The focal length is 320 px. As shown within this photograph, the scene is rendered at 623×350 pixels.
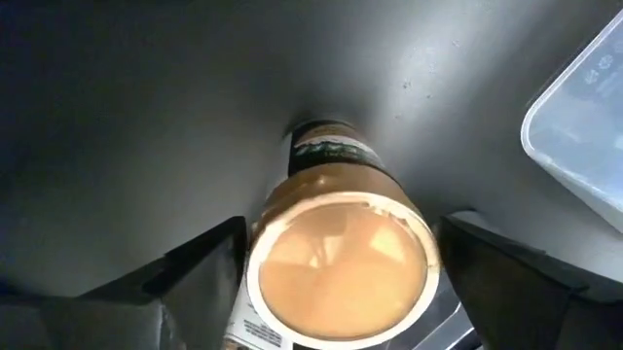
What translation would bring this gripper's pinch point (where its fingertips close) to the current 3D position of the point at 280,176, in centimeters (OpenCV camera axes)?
(-3.2, -1.9, 9.0)

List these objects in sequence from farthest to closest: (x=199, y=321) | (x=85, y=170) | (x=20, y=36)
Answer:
(x=85, y=170) > (x=20, y=36) > (x=199, y=321)

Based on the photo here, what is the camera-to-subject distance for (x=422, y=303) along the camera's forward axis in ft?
0.32

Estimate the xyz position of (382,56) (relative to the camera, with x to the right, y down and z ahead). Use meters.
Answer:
(0.038, -0.067, 0.176)

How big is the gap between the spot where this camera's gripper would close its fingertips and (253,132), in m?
0.10

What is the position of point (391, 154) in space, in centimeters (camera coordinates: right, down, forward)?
(4.8, -1.4, 19.6)

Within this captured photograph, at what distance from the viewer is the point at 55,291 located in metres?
0.23

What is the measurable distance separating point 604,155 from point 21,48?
0.35 meters

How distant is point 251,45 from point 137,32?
6.1 cm

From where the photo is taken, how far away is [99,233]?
0.689 feet

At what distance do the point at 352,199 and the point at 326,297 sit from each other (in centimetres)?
3.2

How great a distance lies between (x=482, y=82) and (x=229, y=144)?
0.505 feet

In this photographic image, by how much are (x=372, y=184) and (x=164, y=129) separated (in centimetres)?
14.4

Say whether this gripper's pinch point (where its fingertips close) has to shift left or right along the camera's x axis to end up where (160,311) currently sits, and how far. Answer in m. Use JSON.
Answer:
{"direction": "left", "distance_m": 0.038}

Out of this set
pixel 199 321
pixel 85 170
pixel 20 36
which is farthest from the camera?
pixel 85 170

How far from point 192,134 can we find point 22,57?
0.10 metres

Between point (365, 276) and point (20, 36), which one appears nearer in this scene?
point (365, 276)

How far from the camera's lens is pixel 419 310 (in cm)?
9.8

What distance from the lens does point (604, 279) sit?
0.209 feet

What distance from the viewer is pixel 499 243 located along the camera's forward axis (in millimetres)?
81

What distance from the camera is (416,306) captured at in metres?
0.10

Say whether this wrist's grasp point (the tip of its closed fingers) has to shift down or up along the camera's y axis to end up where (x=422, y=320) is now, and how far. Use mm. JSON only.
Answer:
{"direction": "down", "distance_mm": 94}

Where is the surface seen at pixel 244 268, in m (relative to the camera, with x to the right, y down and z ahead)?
(-0.022, 0.029, 0.098)

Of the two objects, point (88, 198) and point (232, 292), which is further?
point (88, 198)

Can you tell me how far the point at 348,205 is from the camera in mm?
87

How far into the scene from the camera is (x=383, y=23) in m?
0.17
